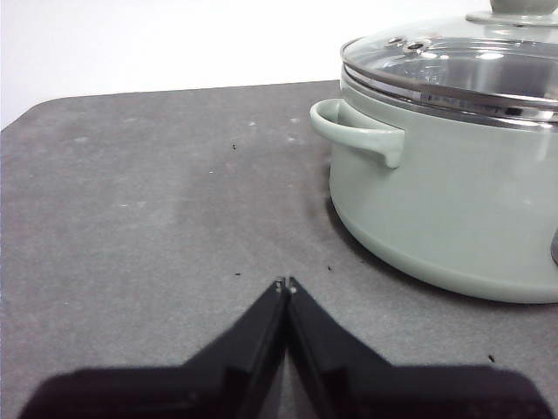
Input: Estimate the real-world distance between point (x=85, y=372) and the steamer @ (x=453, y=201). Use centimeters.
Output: About 21.1 cm
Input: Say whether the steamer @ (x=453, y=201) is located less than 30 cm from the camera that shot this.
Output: Yes
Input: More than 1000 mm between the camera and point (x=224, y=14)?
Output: No
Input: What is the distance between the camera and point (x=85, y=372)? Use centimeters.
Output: About 5.7 cm
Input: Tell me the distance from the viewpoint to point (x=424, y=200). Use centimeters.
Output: About 23.6 cm
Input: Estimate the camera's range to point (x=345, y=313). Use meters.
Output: About 0.266 m
